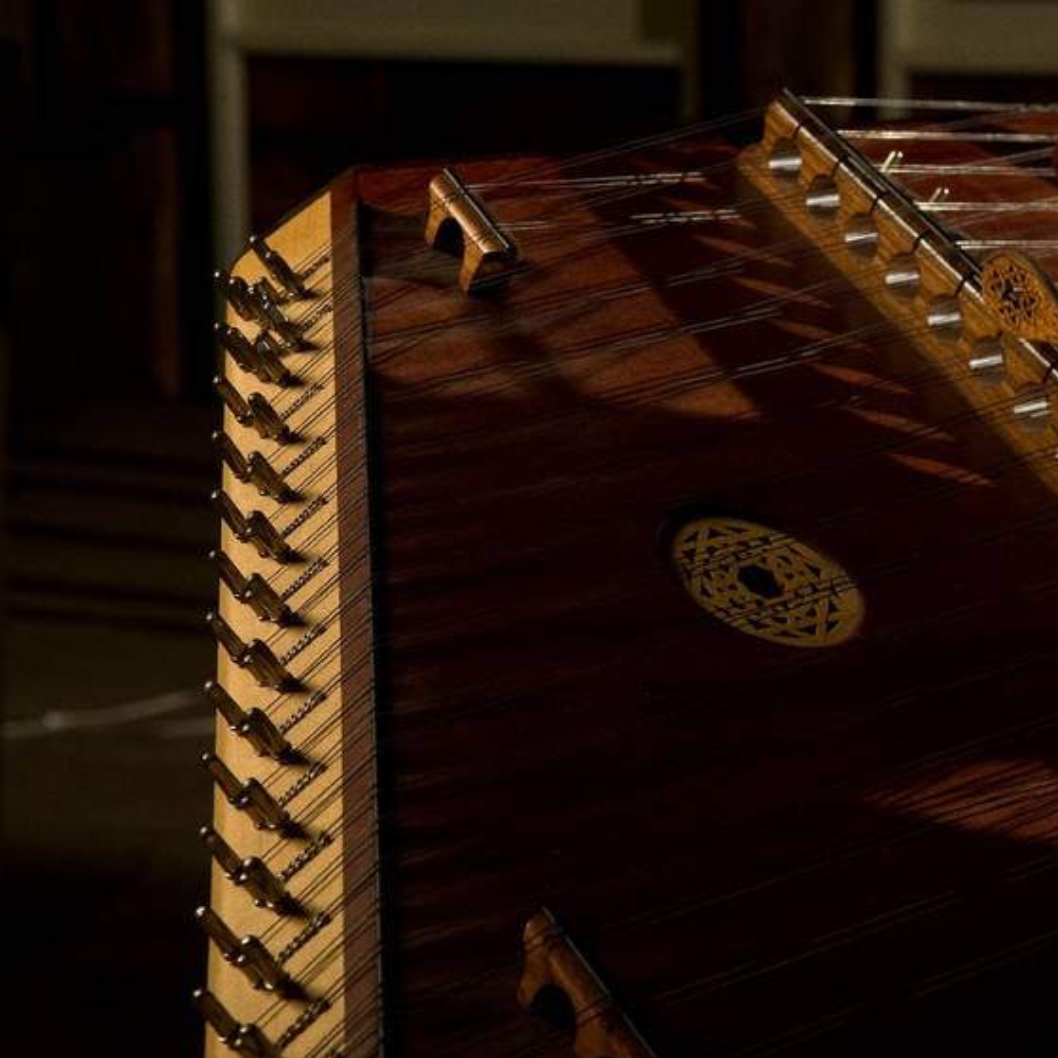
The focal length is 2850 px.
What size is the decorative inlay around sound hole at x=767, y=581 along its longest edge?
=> 8.5 centimetres
